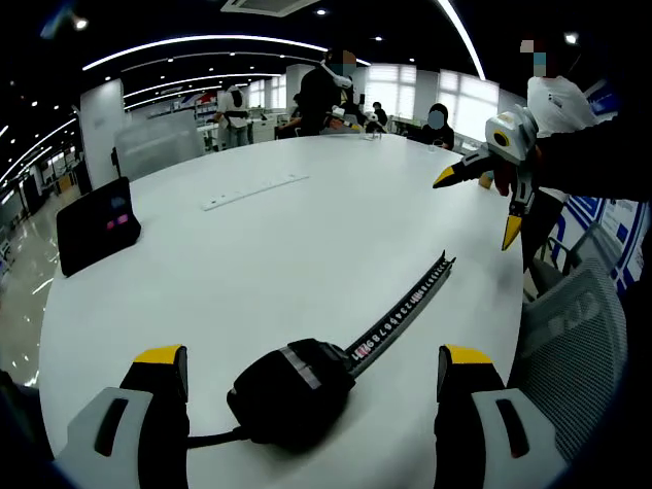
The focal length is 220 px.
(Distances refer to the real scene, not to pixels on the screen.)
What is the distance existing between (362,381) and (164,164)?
1137 millimetres

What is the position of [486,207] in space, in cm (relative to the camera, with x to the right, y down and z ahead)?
(52.6, -12.3, 56.5)

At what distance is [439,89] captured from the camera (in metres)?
3.904

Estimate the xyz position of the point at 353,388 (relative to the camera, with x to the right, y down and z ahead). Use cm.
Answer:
(2.6, 13.2, 16.8)

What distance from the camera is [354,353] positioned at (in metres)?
0.185

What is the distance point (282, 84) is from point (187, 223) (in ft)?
23.105

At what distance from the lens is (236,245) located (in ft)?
1.079

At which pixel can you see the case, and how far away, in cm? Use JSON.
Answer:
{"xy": [294, 395], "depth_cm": 9.1}

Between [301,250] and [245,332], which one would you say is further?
[301,250]

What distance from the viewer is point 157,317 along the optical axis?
0.201m

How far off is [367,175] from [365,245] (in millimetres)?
380

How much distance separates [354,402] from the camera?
0.157 metres

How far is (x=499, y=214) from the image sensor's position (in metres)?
0.529

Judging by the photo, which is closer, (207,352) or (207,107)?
(207,352)

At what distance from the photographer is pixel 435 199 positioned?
546mm

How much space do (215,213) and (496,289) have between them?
54.8 cm

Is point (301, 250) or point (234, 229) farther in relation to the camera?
point (234, 229)

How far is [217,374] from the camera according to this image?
0.540 ft
